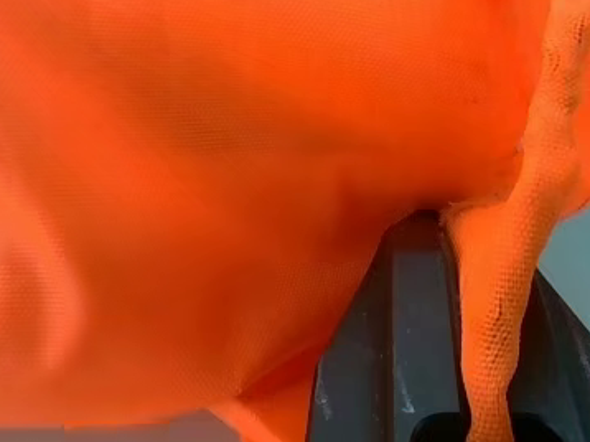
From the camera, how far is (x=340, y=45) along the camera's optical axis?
77 millimetres

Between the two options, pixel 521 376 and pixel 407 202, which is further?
pixel 407 202

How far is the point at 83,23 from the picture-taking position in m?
0.075

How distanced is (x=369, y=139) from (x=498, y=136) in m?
0.016

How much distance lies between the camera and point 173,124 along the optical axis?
7.7 cm

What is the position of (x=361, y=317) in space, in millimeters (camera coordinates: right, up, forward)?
(7, -10, 71)

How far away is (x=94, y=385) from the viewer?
8.9 cm

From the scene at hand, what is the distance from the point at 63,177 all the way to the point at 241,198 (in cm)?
2.0

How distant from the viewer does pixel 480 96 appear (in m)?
0.079

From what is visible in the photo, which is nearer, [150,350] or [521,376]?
[521,376]

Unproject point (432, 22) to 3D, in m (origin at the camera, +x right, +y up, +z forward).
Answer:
(0.017, 0.025, 0.078)

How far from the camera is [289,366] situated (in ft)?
0.303

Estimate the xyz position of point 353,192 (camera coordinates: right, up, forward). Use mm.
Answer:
(8, 4, 83)

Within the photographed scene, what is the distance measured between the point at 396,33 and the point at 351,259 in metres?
0.030

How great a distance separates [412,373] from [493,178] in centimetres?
3.2

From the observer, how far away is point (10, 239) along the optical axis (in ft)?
0.258

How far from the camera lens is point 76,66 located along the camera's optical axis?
0.075m

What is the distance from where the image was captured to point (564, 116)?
0.067 m
